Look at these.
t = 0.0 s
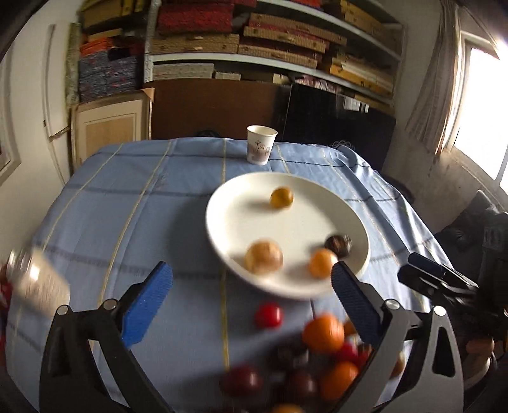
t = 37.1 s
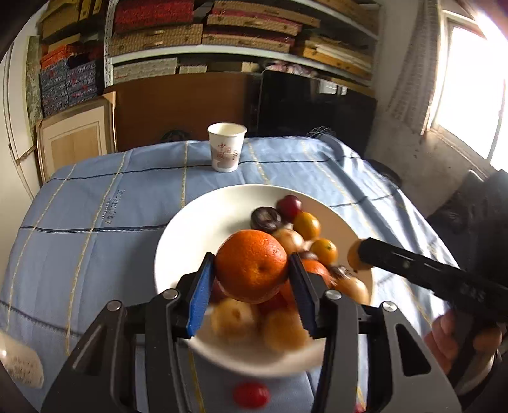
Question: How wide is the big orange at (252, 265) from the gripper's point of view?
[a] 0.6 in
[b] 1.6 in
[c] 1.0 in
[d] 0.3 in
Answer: [b]

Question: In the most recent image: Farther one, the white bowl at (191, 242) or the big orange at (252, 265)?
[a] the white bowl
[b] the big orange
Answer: [a]

